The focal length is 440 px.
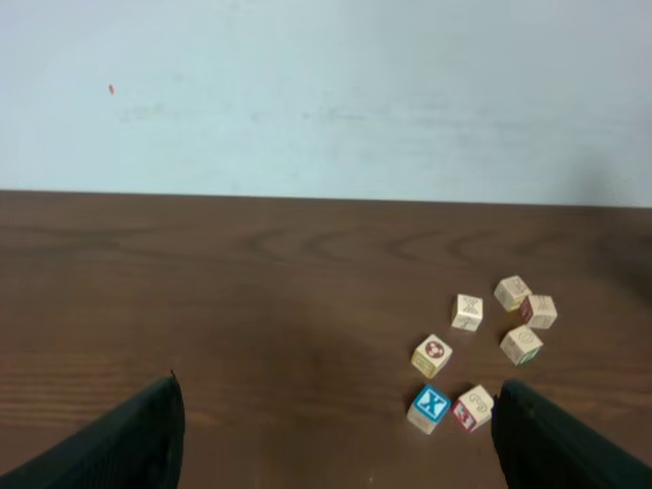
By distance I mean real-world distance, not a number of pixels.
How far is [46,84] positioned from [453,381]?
23.51 inches

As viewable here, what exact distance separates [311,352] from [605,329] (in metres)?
0.376

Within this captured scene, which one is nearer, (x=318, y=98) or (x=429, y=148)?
(x=318, y=98)

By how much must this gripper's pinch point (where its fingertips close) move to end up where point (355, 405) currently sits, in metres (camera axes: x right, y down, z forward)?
(0.029, 0.135, 0.367)

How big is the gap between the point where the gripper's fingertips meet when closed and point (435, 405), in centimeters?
37.9

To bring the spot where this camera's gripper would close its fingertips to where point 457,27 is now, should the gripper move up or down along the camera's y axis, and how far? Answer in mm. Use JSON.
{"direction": "up", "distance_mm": 286}

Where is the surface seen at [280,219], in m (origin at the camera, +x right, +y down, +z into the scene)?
(-0.066, -0.037, 0.651)

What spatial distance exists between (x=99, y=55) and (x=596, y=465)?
0.606m

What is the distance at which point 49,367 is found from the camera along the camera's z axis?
0.472 meters

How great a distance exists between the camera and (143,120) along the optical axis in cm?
58.4

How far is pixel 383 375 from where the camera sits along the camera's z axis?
0.488 metres

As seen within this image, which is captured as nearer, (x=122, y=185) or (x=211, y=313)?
(x=211, y=313)

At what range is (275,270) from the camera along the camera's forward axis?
1.910 feet

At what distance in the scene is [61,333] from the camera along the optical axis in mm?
501

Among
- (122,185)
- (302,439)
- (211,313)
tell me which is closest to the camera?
(302,439)

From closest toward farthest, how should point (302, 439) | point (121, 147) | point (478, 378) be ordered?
1. point (302, 439)
2. point (478, 378)
3. point (121, 147)

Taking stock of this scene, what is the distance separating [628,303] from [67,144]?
0.791 metres

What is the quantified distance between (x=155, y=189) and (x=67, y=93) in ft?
0.553

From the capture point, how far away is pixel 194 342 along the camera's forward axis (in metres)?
0.502

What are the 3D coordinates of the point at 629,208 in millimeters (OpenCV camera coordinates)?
(513, -61, 722)

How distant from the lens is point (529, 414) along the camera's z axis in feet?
0.261

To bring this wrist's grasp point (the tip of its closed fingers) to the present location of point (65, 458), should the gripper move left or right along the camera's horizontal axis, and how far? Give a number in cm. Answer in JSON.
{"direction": "left", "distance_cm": 3.9}

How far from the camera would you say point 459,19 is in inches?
19.68

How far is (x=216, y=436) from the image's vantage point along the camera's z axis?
432mm

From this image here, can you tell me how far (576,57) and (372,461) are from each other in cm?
52.8

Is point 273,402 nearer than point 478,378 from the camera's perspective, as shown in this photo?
Yes

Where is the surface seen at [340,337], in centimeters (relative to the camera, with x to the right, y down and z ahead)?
(1.7, 10.9, 51.8)
